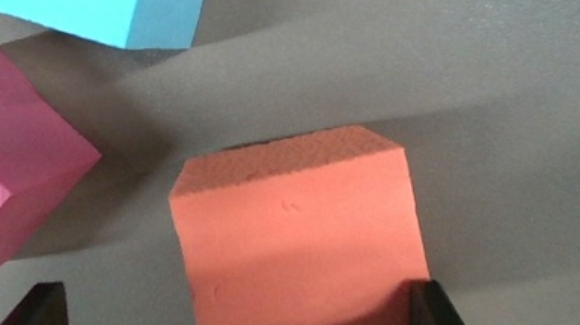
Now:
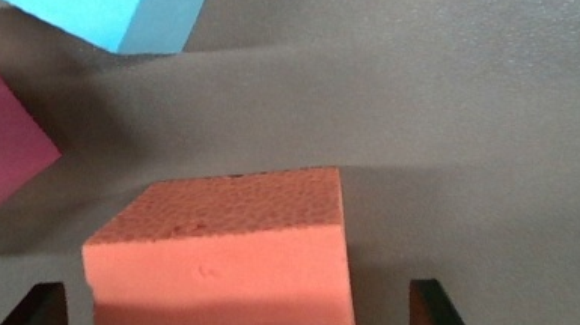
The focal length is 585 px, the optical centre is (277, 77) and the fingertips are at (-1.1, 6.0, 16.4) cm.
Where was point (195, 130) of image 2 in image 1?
[213, 114]
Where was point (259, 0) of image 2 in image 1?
out of view
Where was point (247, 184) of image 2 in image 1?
[283, 145]
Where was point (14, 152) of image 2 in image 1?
[59, 154]
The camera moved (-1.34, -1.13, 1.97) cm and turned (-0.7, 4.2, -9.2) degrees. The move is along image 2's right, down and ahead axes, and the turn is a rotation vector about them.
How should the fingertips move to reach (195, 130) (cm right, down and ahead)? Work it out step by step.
In image 1: (213, 114)
Lens distortion: small
Corrected for the turn = (213, 114) rotated by (0.7, -4.2, 9.2) degrees = (165, 93)
Parallax in y = 93 − 130 = -37 px
Pixels from centre = 93 − 77 = 16 px
Depth = (focal length × move down − pixels from centre × move ahead) ÷ parallax = (585 × (-1.13) − 16 × 1.97) ÷ (-37) = (-661.05 − 31.52) ÷ (-37) = -692.57 ÷ (-37) = 18.7 cm
Right of the camera = (x − centre x) × depth ÷ focal length = (195 − 277) × 18.7 ÷ 585 = -2.6 cm
Down from the camera = (y − centre y) × depth ÷ focal length = (130 − 77) × 18.7 ÷ 585 = 1.7 cm
From the fingertips = (right, down, depth) − fingertips = (-2.6, 1.7, 18.7) − (-1.1, 6.0, 16.4) = (-1.5, -4.3, 2.3) cm
Would the fingertips close on that exact spot? no
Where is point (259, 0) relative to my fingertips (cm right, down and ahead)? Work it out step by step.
In image 1: out of view, so can't triangulate
Estimated depth ≈ 18.5 cm
Right of the camera = (x − centre x) × depth ÷ focal length = (259 − 277) × 18.5 ÷ 585 = -0.6 cm
Down from the camera = (y − centre y) × depth ÷ focal length = (0 − 77) × 18.5 ÷ 585 = -2.4 cm
From the fingertips = (right, down, depth) − fingertips = (-0.6, -2.4, 18.5) − (-1.1, 6.0, 16.4) = (0.5, -8.4, 2.1) cm
Would the fingertips close on that exact spot? no
